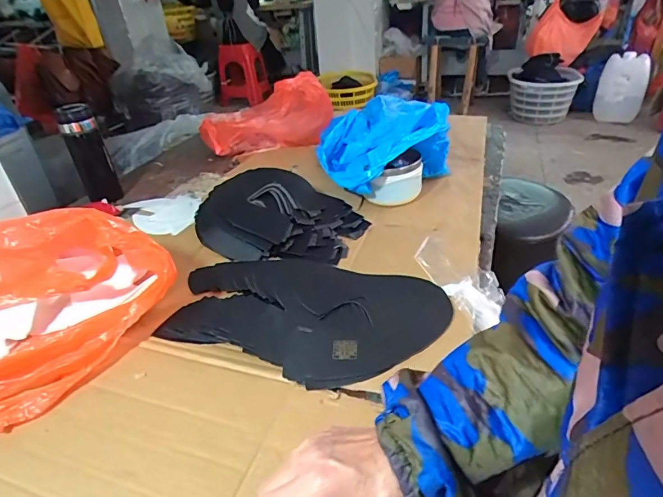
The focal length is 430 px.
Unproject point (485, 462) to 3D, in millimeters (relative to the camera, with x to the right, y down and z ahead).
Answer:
(110, 152, 303)

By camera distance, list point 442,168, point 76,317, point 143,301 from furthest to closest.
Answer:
point 442,168 > point 76,317 > point 143,301

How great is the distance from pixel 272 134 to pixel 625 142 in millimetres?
2290

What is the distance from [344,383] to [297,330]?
92mm

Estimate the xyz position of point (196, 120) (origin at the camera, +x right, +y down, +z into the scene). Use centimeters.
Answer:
(-47.3, -45.1, 149.5)

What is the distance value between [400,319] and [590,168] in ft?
7.106

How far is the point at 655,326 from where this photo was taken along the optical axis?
5.36 inches

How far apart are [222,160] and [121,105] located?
1805mm

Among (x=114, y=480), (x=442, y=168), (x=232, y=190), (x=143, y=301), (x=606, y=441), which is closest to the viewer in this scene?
(x=606, y=441)

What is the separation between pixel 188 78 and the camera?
2.489m

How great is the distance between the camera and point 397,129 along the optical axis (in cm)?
84.7

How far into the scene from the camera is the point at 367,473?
311 millimetres

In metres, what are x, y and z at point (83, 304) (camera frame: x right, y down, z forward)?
(-0.344, 0.078, 0.592)

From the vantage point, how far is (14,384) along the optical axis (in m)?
0.486

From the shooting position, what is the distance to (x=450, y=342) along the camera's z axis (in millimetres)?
508

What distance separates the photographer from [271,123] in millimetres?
1021

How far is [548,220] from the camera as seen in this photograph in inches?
42.86

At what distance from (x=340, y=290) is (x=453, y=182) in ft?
1.522

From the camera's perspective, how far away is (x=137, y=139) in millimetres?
1448

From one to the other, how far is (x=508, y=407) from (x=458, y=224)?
484 millimetres

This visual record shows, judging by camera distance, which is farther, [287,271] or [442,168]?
[442,168]

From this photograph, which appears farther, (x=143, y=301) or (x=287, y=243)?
(x=287, y=243)

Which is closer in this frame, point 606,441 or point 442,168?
point 606,441
